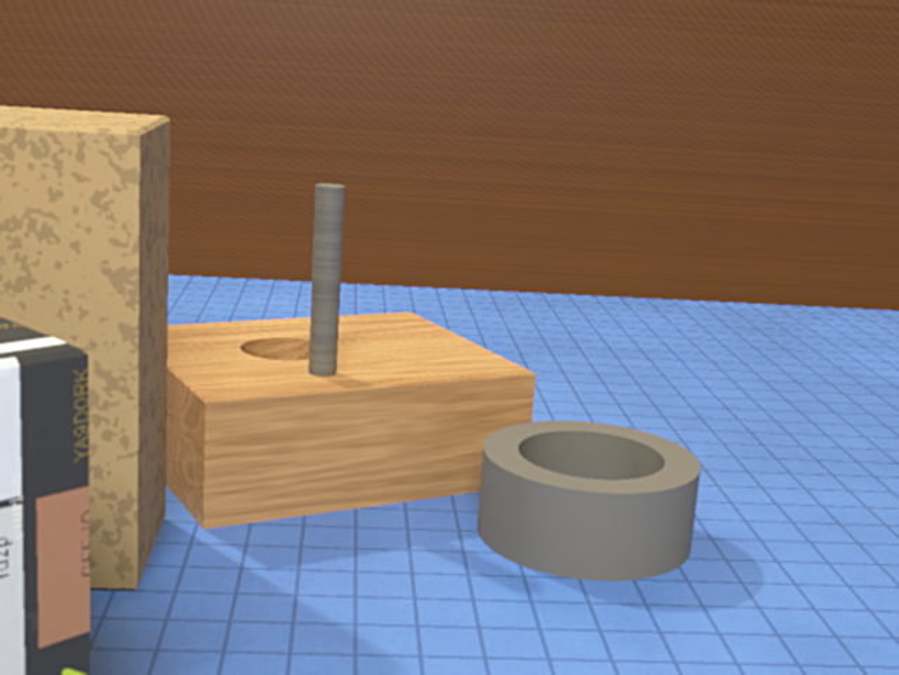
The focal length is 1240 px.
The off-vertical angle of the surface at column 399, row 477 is 0°.
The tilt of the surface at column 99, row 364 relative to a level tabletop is 90°.
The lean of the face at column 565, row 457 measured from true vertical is 0°.
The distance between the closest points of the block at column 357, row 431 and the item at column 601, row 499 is 0.7 centimeters.
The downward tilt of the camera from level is 14°.
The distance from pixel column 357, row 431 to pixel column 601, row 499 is 6.0 centimeters.
